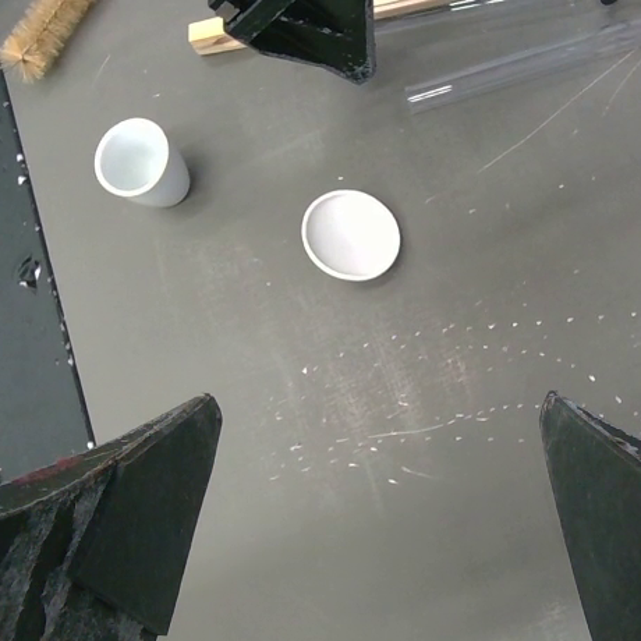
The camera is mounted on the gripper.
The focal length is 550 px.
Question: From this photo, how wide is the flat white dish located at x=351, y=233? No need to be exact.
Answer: 5 centimetres

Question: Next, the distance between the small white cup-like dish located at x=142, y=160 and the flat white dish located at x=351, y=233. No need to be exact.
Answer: 13 centimetres

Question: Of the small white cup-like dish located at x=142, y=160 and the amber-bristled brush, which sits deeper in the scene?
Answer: the amber-bristled brush

